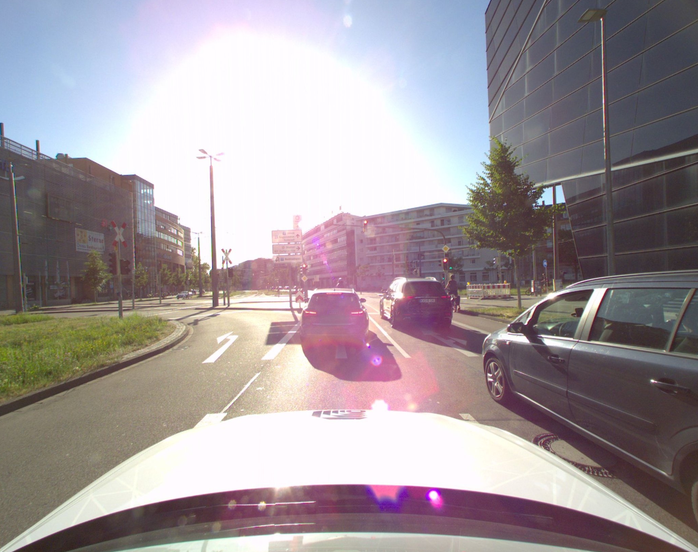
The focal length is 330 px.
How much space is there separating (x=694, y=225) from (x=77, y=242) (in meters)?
73.6

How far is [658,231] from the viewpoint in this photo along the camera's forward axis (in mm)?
12853

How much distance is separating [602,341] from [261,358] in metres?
5.52

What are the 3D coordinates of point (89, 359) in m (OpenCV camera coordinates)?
(-5.27, 1.68, 6.38)

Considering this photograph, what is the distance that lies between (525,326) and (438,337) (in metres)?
5.69

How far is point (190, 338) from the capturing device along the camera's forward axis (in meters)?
10.5

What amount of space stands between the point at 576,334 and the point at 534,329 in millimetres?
810

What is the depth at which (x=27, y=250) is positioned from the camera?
46.4 metres

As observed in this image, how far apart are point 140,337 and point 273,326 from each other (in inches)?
168

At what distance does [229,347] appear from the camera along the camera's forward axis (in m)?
8.34

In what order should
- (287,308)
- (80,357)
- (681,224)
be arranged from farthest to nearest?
(287,308), (681,224), (80,357)

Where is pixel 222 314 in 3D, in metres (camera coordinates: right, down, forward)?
(-7.58, 2.24, 19.14)

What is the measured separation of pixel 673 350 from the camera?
2145 millimetres

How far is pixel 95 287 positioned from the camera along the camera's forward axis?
48887 mm

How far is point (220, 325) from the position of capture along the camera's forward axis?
44.1 feet

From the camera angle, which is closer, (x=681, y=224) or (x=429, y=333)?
(x=429, y=333)

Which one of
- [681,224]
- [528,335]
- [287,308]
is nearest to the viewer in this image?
[528,335]

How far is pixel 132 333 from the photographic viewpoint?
9.52 metres

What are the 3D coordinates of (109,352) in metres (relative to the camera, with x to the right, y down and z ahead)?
(-5.79, 1.81, 7.61)

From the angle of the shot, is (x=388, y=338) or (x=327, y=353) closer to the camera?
(x=327, y=353)

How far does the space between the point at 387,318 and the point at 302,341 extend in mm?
6554

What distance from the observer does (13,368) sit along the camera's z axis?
249 inches

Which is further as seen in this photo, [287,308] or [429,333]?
[287,308]
